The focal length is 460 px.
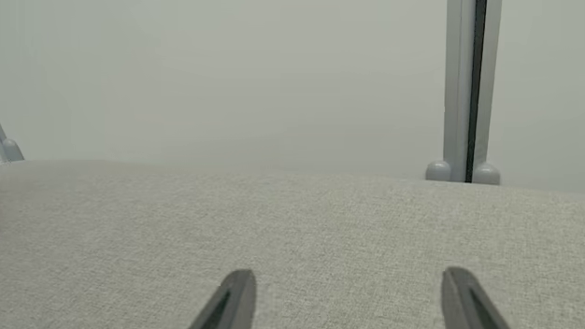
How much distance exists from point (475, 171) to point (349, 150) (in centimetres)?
20.4

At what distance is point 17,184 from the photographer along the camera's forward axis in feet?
1.62

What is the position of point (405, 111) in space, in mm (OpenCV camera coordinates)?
(171, -79, 711)

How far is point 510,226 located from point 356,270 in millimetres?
113

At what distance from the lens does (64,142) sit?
107.5 centimetres

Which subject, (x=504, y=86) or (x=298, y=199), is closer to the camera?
(x=298, y=199)

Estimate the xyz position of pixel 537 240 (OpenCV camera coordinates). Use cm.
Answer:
(15.2, 4.6, 27.0)

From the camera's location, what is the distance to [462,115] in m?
0.68

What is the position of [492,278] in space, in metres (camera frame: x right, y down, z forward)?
(0.109, 0.062, 0.237)

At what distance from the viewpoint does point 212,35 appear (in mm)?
800

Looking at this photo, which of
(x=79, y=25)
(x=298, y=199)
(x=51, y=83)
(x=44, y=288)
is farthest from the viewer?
(x=51, y=83)

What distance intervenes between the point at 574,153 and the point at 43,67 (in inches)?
38.25

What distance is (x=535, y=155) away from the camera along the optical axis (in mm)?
648

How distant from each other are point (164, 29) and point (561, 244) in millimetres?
731

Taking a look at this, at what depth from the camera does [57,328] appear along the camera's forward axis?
25.2 cm

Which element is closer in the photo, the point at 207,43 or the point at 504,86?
the point at 504,86

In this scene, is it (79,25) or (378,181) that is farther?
(79,25)

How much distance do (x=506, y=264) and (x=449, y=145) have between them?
0.48 metres

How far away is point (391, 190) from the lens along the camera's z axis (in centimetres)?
36.7

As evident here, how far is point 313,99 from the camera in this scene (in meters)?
0.77

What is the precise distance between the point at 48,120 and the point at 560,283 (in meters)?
1.07

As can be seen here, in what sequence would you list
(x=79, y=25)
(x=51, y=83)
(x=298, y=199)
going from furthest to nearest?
1. (x=51, y=83)
2. (x=79, y=25)
3. (x=298, y=199)

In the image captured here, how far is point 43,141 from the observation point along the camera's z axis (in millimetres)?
1102
